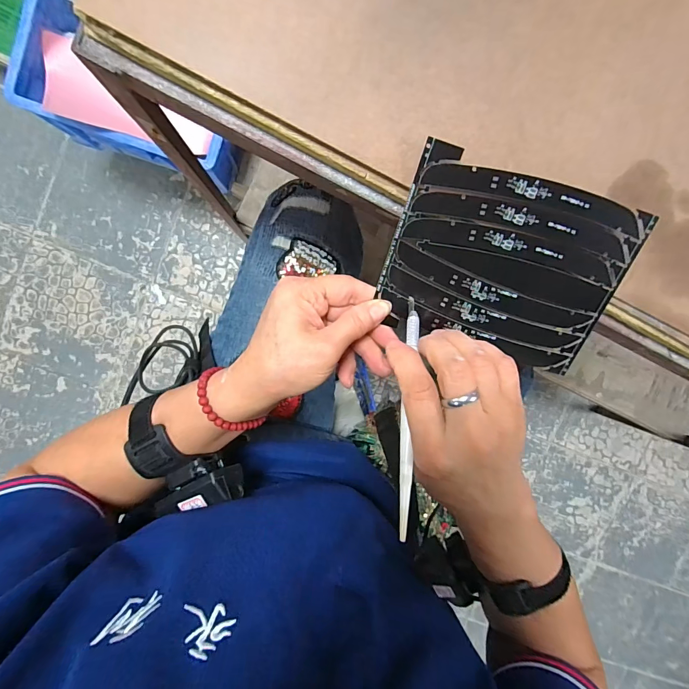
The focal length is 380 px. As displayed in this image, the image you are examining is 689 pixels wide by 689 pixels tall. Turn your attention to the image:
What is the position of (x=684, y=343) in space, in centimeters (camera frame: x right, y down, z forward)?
(25.2, -0.1, 28.0)

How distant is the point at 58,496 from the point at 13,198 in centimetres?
102.5

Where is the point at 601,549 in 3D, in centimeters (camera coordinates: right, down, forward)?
(77.3, 61.6, 113.7)

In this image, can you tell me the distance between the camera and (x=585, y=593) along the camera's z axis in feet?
3.747

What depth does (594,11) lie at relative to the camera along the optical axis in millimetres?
242

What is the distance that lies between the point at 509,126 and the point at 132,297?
978 mm

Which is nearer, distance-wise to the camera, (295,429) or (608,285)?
(608,285)

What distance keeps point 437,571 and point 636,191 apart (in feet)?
1.038

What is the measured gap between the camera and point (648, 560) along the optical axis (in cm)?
114.1

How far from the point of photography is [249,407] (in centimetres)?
25.1

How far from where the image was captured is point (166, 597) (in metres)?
0.184

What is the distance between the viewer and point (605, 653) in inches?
45.87

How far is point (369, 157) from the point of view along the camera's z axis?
23.5 cm

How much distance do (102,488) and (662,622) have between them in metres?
1.635

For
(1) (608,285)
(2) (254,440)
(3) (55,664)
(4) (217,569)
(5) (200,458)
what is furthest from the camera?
(2) (254,440)

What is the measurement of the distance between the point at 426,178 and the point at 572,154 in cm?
10.5

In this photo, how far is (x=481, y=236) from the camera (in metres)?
0.247

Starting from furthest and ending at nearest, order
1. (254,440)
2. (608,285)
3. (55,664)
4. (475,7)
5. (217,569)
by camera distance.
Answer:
(254,440) → (608,285) → (475,7) → (217,569) → (55,664)

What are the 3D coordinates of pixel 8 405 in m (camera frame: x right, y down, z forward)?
(-0.878, 0.158, 0.987)

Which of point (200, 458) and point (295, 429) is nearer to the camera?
point (200, 458)

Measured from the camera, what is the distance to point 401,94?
0.765 feet

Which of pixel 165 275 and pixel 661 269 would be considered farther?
pixel 165 275

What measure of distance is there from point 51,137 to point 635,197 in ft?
3.928
